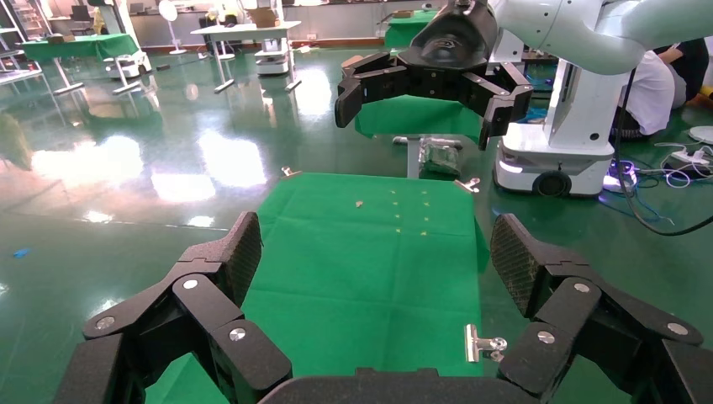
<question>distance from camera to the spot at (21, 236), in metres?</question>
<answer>1.903m</answer>
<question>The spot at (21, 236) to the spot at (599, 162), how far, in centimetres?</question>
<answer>300.9cm</answer>
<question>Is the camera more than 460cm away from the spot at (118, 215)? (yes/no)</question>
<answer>no</answer>
